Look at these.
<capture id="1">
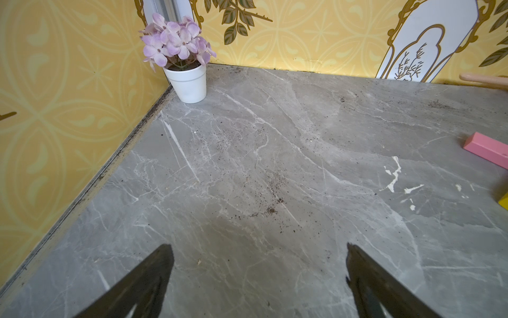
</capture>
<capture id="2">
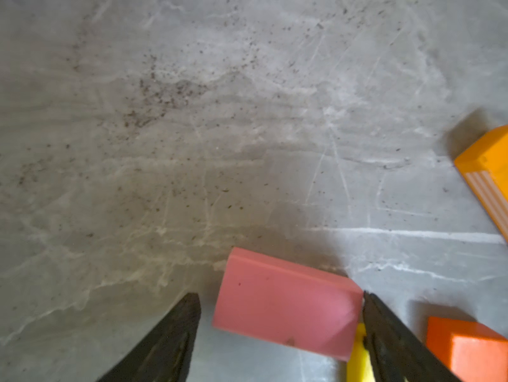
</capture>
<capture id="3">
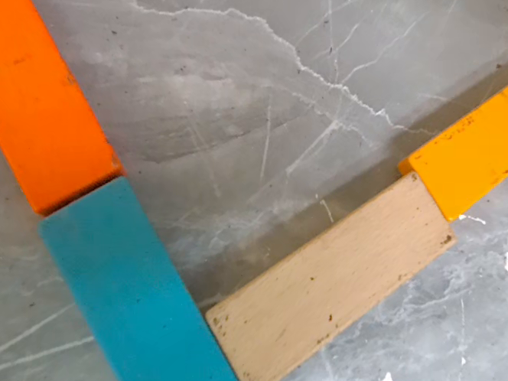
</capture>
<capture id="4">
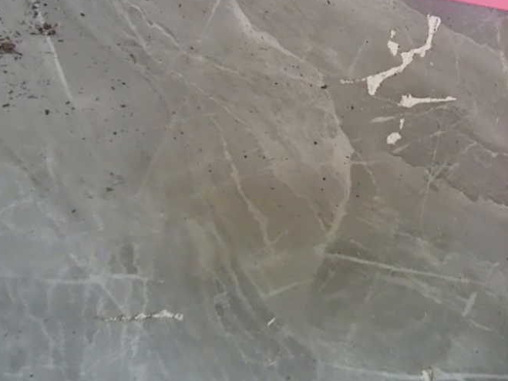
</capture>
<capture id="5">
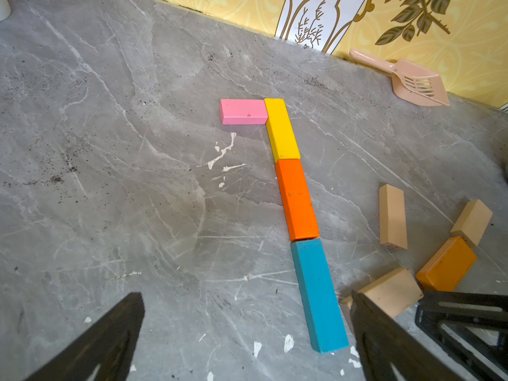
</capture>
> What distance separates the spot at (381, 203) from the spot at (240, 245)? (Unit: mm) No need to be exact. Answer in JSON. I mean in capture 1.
{"estimate_mm": 164}
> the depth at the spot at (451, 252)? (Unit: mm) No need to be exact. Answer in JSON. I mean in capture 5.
{"estimate_mm": 268}
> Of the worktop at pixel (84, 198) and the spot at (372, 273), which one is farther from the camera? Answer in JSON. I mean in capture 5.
{"estimate": "spot at (372, 273)"}
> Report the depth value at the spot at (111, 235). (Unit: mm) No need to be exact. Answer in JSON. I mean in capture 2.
{"estimate_mm": 107}
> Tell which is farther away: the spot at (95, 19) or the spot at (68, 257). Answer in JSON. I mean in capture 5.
{"estimate": "spot at (95, 19)"}
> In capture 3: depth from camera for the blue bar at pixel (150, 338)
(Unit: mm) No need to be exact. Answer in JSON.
{"estimate_mm": 169}
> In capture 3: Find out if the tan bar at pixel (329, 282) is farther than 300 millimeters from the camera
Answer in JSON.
{"estimate": false}
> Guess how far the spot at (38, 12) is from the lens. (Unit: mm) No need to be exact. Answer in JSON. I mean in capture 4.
{"estimate_mm": 230}
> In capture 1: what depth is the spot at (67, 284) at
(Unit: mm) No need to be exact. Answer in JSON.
{"estimate_mm": 153}
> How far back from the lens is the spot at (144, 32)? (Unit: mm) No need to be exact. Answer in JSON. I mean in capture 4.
{"estimate_mm": 232}
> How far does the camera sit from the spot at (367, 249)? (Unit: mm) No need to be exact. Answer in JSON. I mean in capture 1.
{"estimate_mm": 172}
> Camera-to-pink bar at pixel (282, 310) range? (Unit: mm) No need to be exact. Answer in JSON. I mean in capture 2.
{"estimate_mm": 85}
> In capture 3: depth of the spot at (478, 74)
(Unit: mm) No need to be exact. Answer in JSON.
{"estimate_mm": 214}
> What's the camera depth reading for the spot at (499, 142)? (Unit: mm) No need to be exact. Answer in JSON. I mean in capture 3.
{"estimate_mm": 192}
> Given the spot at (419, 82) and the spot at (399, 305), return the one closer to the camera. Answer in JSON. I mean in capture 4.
{"estimate": "spot at (399, 305)"}
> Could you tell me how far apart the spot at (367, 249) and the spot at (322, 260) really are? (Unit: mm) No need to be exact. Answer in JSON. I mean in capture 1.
{"estimate_mm": 47}
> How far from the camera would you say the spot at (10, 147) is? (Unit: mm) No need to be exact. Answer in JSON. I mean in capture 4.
{"estimate_mm": 214}
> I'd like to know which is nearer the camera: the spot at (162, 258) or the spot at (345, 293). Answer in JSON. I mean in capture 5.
{"estimate": "spot at (162, 258)"}
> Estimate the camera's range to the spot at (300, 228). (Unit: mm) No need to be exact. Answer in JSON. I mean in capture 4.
{"estimate_mm": 213}
